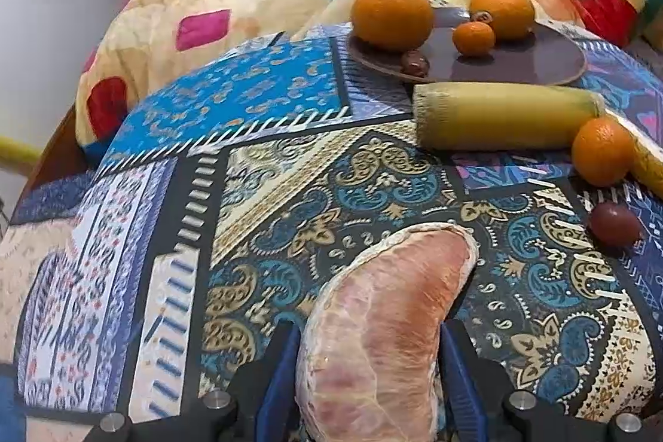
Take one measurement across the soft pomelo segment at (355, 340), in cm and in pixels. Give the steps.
Physical span ~ 4.1 cm
Edge pixels: (304, 329), (436, 359)
Span in the image = sqrt((436 - 304)**2 + (359 - 329)**2) = 135 px
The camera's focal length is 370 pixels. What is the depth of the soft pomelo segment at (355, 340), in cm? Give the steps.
Depth = focal length * physical span / span in the image = 370 * 4.1 / 135 = 11.2 cm
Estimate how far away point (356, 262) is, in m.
0.125
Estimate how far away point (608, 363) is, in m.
0.110
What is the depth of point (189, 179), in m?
0.197
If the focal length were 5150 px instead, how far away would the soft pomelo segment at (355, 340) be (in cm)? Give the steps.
Depth = focal length * physical span / span in the image = 5150 * 4.1 / 135 = 156.4 cm
